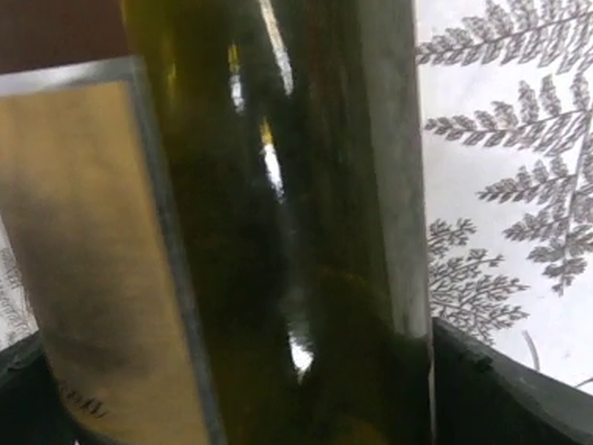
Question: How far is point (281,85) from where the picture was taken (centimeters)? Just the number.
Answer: 7.8

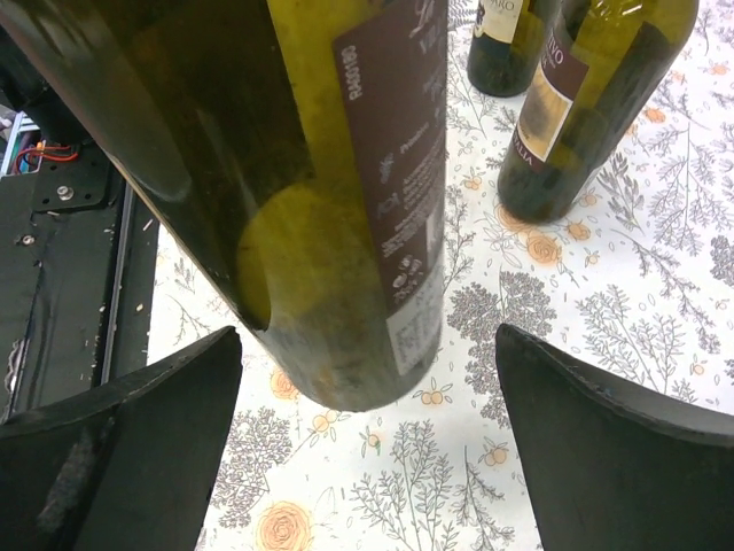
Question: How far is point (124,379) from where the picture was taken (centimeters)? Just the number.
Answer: 9.9

